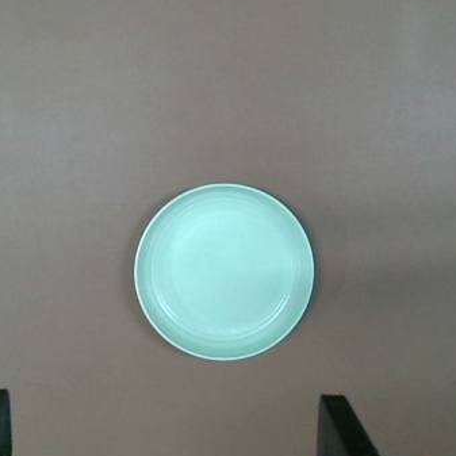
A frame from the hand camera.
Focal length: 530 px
To bring the tool in line with the green plate near (225, 257), nudge it right.
The axial distance from the jaws to the green plate near (225, 257) is 0.442 meters.
